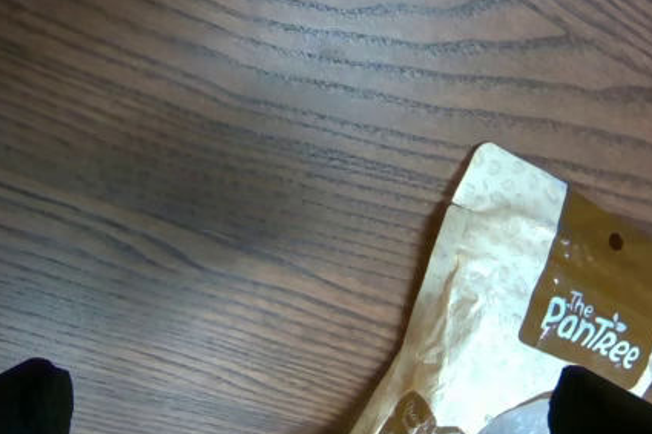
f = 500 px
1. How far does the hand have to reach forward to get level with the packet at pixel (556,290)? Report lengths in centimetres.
9.1
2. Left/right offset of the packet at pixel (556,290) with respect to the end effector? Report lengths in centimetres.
right by 10.0
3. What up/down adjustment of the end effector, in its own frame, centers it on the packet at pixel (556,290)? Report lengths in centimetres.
down by 4.1
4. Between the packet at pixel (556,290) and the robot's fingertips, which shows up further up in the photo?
the packet at pixel (556,290)
